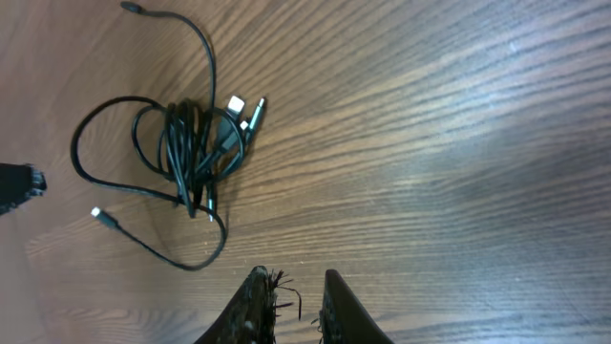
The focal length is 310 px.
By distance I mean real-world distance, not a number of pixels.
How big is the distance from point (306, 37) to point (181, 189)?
0.170 m

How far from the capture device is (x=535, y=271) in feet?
0.584

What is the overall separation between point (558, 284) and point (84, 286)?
2.265 feet

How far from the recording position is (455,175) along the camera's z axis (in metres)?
0.194

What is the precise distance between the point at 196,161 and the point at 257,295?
0.240 metres

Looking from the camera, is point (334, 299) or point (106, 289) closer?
point (334, 299)

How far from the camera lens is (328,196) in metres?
0.248

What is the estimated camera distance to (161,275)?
40.8 cm

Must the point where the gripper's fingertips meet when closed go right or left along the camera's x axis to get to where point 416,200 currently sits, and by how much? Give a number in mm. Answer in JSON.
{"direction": "right", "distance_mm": 77}

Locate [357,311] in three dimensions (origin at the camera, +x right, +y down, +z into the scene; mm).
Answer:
(12, 30, 66)

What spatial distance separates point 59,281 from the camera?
641mm

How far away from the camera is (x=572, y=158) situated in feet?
0.530

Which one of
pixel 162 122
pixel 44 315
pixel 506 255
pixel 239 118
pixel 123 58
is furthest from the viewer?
pixel 44 315

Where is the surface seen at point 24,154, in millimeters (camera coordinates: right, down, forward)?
(-588, -34, 648)

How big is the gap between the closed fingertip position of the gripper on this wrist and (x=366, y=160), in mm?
145

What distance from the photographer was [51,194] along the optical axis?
59.5 cm

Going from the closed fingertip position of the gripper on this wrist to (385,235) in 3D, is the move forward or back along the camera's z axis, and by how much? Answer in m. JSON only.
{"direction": "forward", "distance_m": 0.131}

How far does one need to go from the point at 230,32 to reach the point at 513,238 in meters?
0.270

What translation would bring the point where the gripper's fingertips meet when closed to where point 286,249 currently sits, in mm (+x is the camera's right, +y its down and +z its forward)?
(-14, 37, 186)

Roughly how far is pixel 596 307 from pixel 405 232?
104 millimetres

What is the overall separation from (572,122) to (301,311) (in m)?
0.243

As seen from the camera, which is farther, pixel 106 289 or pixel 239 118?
pixel 106 289

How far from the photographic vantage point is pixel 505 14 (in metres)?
0.168

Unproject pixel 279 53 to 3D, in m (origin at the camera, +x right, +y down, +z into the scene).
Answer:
(-0.019, -0.096, 0.254)

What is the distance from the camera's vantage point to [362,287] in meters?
0.243

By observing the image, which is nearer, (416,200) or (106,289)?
(416,200)

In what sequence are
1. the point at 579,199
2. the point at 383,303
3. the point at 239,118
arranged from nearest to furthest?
1. the point at 579,199
2. the point at 383,303
3. the point at 239,118
